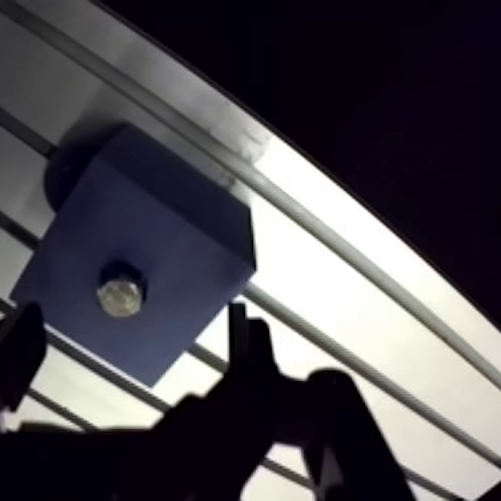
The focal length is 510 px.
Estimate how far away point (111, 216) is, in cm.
18.5
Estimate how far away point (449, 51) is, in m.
0.708
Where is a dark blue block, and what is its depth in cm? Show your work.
Pixel: (147, 216)
Endpoints: (63, 205), (217, 311)
Span in pixels = √((217 − 63)² + (311 − 205)²) = 187 px
True span ≈ 7.2 cm
Distance from the camera = focal length × true span / span in pixels = 510 × 7.2 / 187 = 19.6 cm
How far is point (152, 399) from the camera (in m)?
0.317
